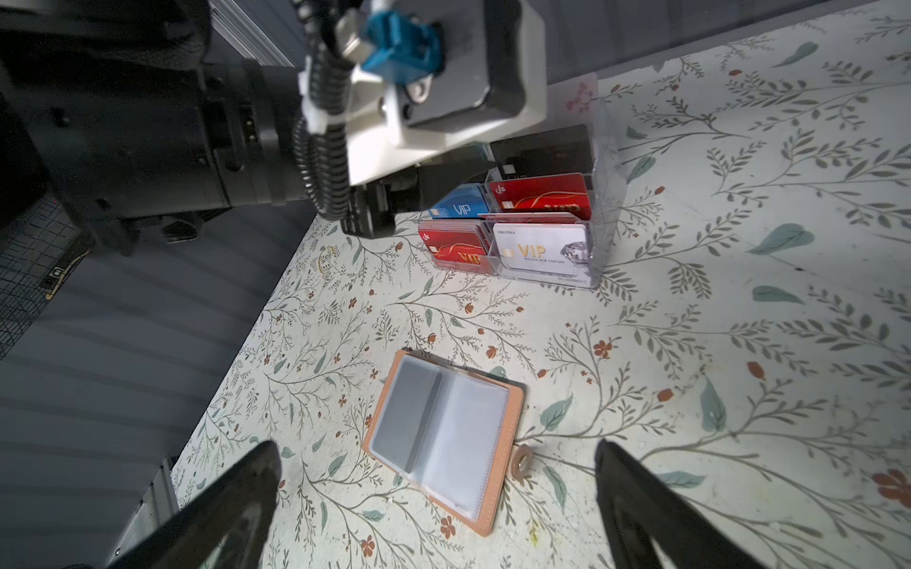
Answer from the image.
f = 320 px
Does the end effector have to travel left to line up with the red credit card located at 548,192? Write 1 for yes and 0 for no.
0

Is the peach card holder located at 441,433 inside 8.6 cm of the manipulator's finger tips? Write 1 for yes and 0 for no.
0

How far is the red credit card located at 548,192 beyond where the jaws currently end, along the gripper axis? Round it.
0.21 m

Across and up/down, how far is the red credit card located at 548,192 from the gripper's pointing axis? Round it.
0.10 m right, 0.03 m up

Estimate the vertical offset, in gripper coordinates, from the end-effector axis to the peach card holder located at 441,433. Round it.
0.16 m down

